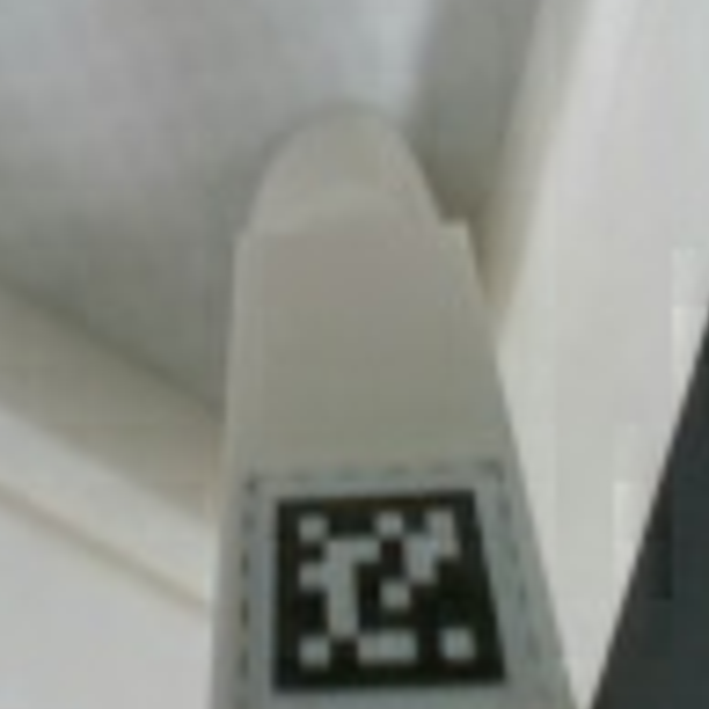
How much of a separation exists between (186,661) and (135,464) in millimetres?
18

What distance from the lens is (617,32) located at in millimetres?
158

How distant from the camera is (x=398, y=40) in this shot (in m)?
0.182

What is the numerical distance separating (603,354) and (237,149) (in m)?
0.060

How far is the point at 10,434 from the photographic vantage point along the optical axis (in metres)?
0.161

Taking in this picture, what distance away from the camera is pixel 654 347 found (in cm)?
16.7

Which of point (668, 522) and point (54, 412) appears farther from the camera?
point (668, 522)

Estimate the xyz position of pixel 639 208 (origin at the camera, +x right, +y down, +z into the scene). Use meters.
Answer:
(0.040, -0.011, 0.163)

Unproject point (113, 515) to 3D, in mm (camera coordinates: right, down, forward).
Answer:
(-34, 13, 163)

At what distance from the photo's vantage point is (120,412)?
17.5 centimetres

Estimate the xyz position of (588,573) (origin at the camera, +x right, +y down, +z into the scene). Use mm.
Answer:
(35, 19, 173)

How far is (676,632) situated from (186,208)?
97 mm

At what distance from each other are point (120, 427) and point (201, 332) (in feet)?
0.069

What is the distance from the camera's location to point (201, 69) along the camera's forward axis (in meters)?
0.181

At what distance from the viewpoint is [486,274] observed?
7.13 inches

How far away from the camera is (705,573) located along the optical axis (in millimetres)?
206

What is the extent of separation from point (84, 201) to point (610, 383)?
83mm

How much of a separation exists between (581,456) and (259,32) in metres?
0.061

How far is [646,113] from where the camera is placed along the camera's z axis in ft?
0.525
